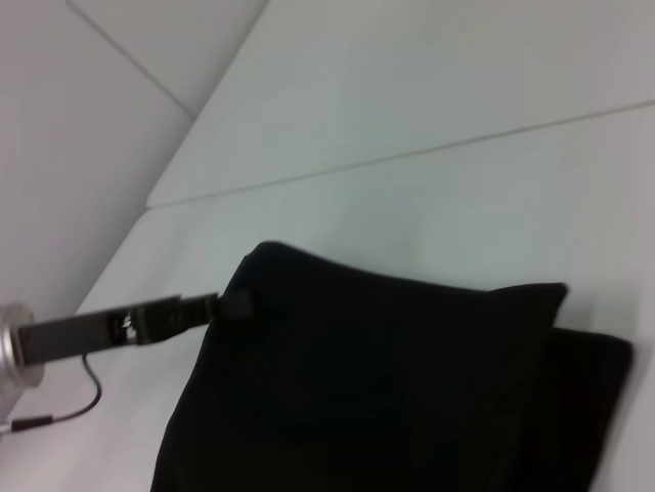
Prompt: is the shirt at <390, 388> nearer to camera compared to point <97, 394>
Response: yep

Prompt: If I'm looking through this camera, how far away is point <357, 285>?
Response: 0.425 m.

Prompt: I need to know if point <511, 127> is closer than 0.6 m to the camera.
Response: yep

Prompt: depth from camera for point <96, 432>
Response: Looks like 0.566 m.

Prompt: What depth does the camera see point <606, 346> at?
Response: Looks like 0.287 m.

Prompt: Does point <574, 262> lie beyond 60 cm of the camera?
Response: nope

